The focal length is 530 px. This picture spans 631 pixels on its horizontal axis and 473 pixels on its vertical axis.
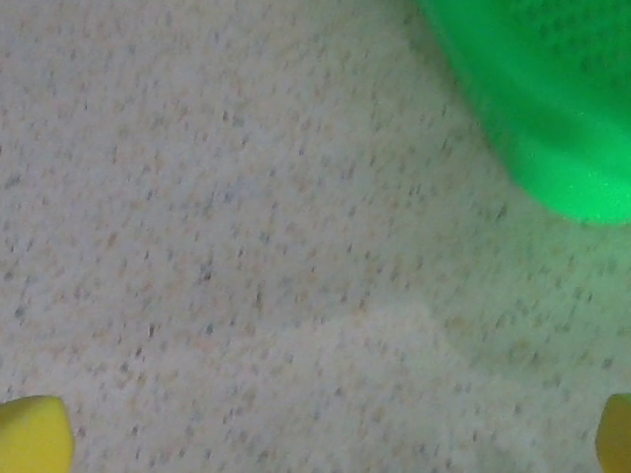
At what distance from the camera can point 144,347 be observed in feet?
0.631

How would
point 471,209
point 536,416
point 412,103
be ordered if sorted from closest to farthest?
1. point 536,416
2. point 471,209
3. point 412,103

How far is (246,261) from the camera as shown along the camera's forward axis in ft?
0.658

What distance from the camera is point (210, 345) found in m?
0.189

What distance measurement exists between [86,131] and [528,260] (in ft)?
0.629

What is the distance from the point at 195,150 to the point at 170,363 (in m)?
0.088

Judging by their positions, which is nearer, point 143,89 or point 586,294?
point 586,294

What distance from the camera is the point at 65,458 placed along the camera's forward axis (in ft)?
0.312

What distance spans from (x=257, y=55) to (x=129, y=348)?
0.138 meters

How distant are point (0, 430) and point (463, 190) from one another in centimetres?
16.6

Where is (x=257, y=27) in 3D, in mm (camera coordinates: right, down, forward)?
(-27, -98, 247)

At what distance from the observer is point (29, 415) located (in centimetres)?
8.4

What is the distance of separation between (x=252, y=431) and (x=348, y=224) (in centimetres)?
8.0

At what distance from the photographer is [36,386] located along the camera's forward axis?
0.192 m

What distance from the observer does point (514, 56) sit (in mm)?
104

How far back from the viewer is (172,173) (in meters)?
0.221

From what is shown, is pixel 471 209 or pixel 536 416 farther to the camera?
pixel 471 209

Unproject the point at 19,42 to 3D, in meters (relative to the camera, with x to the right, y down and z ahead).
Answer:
(-0.148, -0.097, 0.265)

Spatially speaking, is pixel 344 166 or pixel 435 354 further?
pixel 344 166

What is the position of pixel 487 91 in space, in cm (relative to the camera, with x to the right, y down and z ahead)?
(3.6, -3.1, 11.1)

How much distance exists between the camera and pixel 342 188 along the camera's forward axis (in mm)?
207

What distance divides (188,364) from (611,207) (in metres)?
0.150

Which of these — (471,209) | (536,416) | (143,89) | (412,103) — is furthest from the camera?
(143,89)
